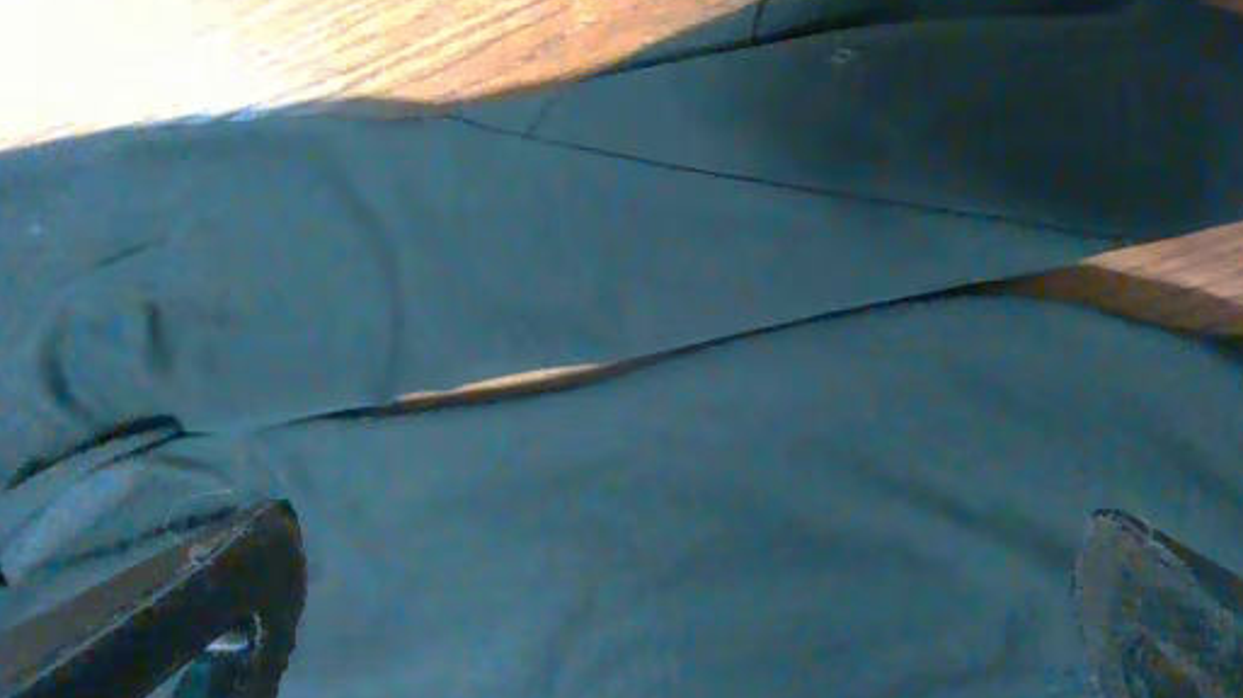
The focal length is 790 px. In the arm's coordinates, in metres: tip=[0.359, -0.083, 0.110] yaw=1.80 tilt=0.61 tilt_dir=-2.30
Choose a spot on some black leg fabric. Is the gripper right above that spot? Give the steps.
Black leg fabric: pixel (766, 265)
Going straight down, the gripper lands at: (858, 441)
Error right in the image ≈ -0.025 m
Error up in the image ≈ 0.047 m
Image right, in the arm's axes = (cos(yaw), sin(yaw)) = (cos(1.80), sin(1.80)) = (-0.227, 0.974)
Image up, in the arm's axes = (-sin(yaw), cos(yaw)) = (-0.974, -0.227)
Move = error right · image right + error up · image up = -0.025 · (-0.227, 0.974) + 0.047 · (-0.974, -0.227) = (-0.040, -0.035) m
Goal = tip + move = (0.359, -0.083) + (-0.040, -0.035) = (0.319, -0.118) m
Distance to move = √((-0.040)² + (-0.035)²) = 0.053 m
Lined up (within 0.02 m)? 0.053 ≥ 0.02, so no
